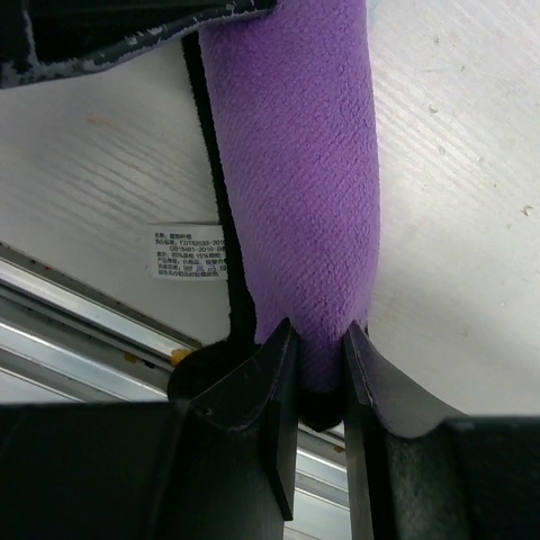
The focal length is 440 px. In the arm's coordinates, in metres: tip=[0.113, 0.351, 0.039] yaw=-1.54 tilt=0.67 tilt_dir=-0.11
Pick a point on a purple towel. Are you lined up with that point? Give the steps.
Purple towel: pixel (295, 169)
Where the gripper would land, going straight down: (321, 330)
Offset right in the image ≈ -0.009 m
Offset up in the image ≈ 0.052 m
Image right, in the arm's axes = (cos(yaw), sin(yaw)) = (cos(-1.54), sin(-1.54)) = (0.031, -1.000)
Image up, in the arm's axes = (-sin(yaw), cos(yaw)) = (1.000, 0.031)
Move = offset right * image right + offset up * image up = -0.009 * (0.031, -1.000) + 0.052 * (1.000, 0.031) = (0.052, 0.011) m
Target = tip + move = (0.113, 0.351) + (0.052, 0.011) = (0.165, 0.362) m
Distance to move = sqrt(0.052^2 + 0.011^2) = 0.053 m
Lined up (within 0.02 m)? 0.053 >= 0.02, so no
